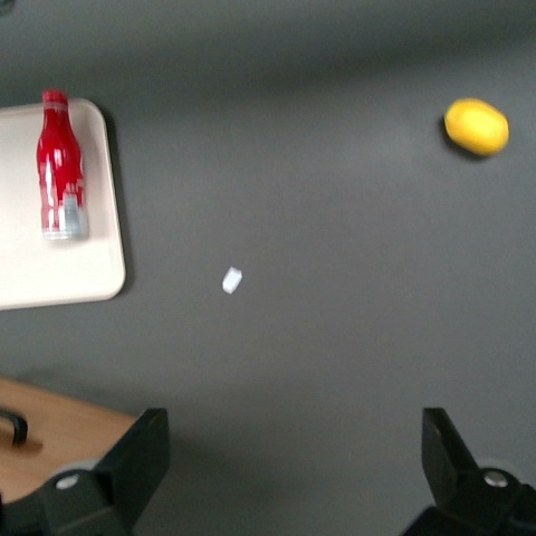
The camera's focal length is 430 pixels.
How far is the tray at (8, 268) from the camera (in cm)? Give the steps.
Real span ≈ 27.8 cm
Edges: (22, 107), (41, 304)
Span in pixels = √((41 - 22)² + (304 - 107)²) = 198 px
Depth = focal length · real span / span in pixels = 430 · 27.8 / 198 = 60.4 cm
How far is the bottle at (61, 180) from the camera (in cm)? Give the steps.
Real span ≈ 19.9 cm
Edges: (55, 89), (65, 238)
Span in pixels = √((65 - 55)² + (238 - 89)²) = 149 px
Depth = focal length · real span / span in pixels = 430 · 19.9 / 149 = 57.4 cm
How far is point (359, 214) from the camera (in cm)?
58.0
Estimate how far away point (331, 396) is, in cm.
59.4
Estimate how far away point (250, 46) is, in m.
0.58
